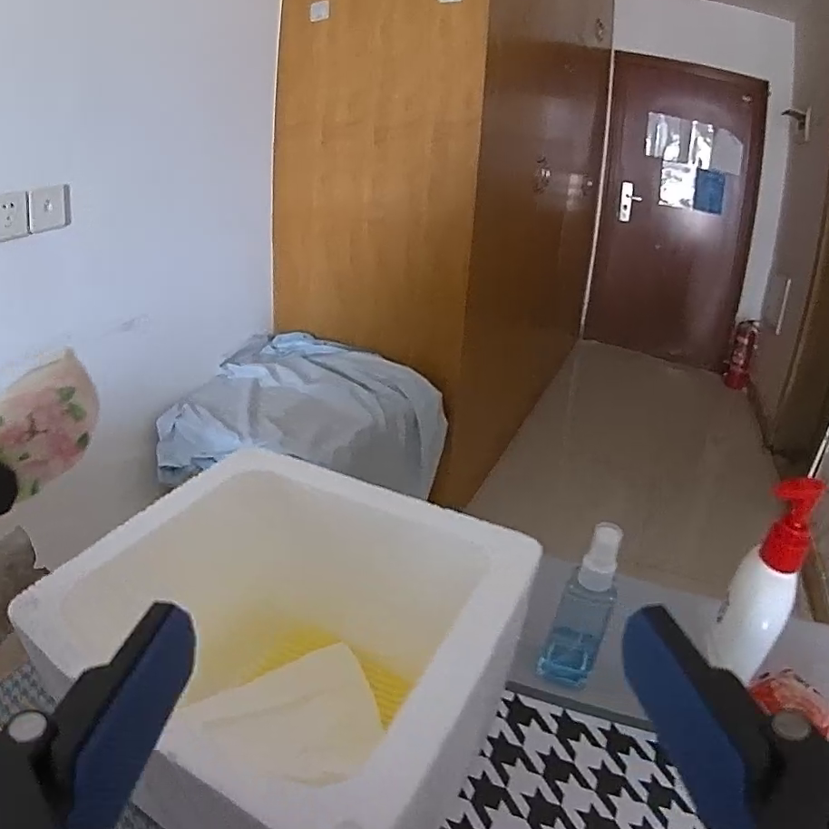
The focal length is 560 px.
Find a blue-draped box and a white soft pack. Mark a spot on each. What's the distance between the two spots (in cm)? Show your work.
Blue-draped box: at (307, 399), depth ≈ 127.0 cm
White soft pack: at (297, 707), depth ≈ 27.6 cm
Offset in the image plane ≈ 31.1 cm
Depth offset = 127.0 - 27.6 = 99.4 cm
Total distance = √(offset in the image plane² + depth offset²) = √(31.1² + 99.4²) = 104.2 cm
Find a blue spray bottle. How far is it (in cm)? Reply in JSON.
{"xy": [578, 615], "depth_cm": 33.0}
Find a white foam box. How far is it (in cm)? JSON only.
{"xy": [315, 561], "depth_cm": 29.7}
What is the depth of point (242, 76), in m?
1.11
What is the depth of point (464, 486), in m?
1.73
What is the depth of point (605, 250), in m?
3.29
